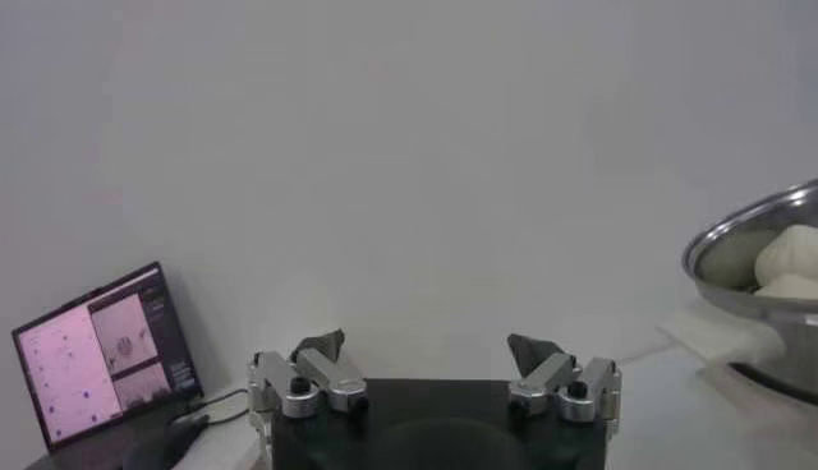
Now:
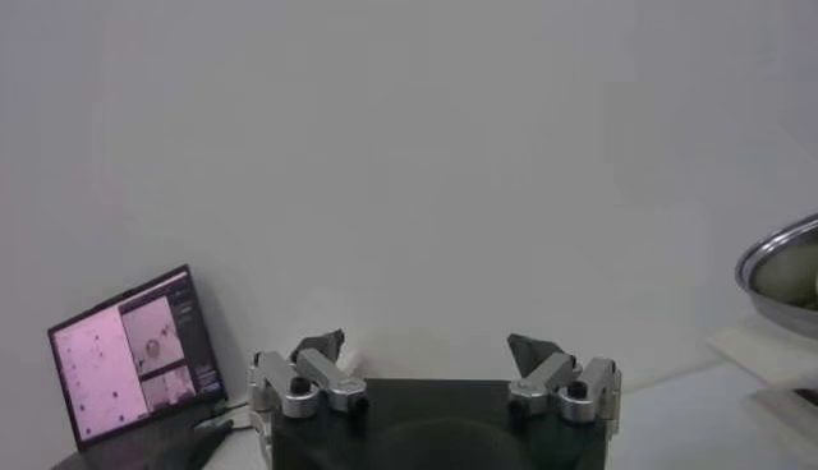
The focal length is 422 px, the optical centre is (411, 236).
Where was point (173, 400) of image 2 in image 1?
[147, 398]
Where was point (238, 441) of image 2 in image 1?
[214, 435]
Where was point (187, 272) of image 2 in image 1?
[158, 269]
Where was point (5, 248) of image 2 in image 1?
out of view
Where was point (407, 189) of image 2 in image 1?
[379, 183]
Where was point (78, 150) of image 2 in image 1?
[39, 145]
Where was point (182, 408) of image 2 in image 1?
[157, 405]
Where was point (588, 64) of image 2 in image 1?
[553, 60]
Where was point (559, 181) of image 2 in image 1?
[526, 174]
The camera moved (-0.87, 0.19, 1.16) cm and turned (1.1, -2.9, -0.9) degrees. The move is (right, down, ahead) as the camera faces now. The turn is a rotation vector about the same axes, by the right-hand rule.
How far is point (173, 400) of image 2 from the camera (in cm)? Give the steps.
Match in image 1: (147, 398)
Lens distortion: small
With the camera's turn undone = (147, 398) rotated by (-1.1, 2.9, 0.9) degrees = (172, 398)
Parallax in y = 398 − 400 = -2 px, too small to triangulate
Depth by eye ≈ 72.9 cm
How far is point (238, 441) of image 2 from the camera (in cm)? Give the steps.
Match in image 1: (214, 435)
Lens distortion: small
With the camera's turn undone = (214, 435) rotated by (-1.1, 2.9, 0.9) degrees = (235, 438)
Parallax in x = 235 − 238 = -3 px, too small to triangulate
Depth by eye ≈ 51.4 cm
